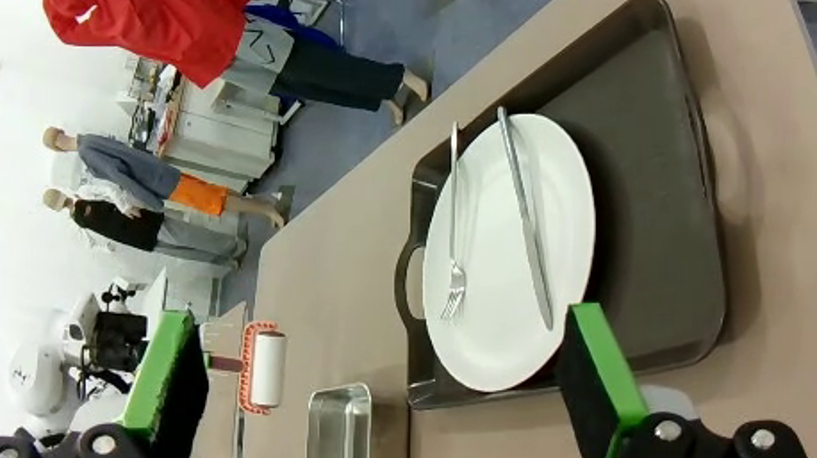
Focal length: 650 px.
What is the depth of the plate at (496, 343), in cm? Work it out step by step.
Real size ≈ 25.5 cm
Edges: (474, 389), (543, 116)
Size in the image = sqrt((543 - 474)^2 + (389 - 116)^2) = 282 px
Depth = focal length * real size / size in the image = 650 * 25.5 / 282 = 58.8 cm
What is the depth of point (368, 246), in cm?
89.6
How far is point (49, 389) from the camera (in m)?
0.798
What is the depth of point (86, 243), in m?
4.937
